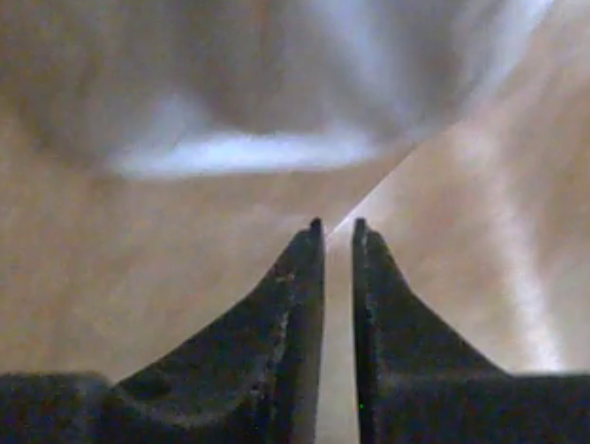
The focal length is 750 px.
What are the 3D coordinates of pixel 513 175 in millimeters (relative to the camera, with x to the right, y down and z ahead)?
(77, -16, 258)

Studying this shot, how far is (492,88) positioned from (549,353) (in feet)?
0.492

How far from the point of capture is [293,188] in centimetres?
26.8

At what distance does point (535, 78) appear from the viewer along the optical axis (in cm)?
22.8

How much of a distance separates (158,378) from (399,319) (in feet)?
0.103

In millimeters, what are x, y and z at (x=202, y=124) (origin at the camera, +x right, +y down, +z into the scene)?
(-31, -33, 250)

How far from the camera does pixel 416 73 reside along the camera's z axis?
230 millimetres

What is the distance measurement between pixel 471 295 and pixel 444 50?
0.119 metres

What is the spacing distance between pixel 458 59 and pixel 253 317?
5.88 inches

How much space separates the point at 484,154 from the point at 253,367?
0.184 metres

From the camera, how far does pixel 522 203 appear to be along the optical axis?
10.54 inches

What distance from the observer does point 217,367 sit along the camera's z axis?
8.5 cm

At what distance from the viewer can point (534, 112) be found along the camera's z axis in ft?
0.780

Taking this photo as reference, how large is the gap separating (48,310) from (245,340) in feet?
0.805

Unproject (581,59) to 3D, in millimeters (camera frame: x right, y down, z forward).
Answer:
(90, -50, 222)

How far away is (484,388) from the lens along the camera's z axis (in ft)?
0.112

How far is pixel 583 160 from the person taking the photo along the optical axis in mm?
251

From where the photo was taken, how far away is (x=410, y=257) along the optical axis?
0.290m
